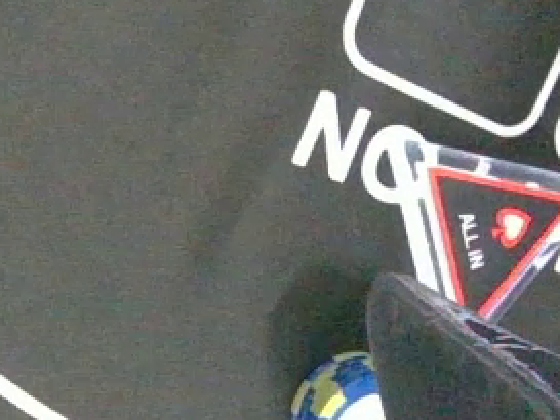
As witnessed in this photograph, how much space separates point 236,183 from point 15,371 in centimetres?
7.9

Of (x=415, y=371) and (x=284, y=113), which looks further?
(x=284, y=113)

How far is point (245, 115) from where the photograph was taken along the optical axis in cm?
24.3

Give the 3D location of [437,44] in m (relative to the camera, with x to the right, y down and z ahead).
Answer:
(0.044, -0.048, 0.263)

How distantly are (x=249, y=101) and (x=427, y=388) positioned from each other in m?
0.132

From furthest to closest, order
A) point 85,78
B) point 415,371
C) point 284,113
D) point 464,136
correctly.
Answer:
point 464,136, point 284,113, point 85,78, point 415,371

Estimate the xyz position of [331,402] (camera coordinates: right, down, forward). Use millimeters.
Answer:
(13, 53, 248)

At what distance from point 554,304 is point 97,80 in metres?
0.162

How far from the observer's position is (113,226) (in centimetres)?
23.3

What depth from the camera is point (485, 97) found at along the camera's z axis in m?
0.272

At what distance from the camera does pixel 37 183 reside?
22.3 centimetres

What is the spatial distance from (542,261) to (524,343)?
0.563ft

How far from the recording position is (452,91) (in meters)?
0.268

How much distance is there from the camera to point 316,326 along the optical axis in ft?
0.862

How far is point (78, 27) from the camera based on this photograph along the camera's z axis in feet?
0.724

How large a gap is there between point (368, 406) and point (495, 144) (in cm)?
8.7

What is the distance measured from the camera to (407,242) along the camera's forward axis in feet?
0.885

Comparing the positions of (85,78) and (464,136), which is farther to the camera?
(464,136)

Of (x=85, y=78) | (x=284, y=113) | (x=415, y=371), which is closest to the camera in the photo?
(x=415, y=371)

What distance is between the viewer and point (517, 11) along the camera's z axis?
0.893 ft

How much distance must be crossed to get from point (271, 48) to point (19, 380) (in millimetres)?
113

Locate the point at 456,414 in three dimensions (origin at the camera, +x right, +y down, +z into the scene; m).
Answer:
(0.021, 0.025, 0.116)

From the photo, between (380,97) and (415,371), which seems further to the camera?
(380,97)
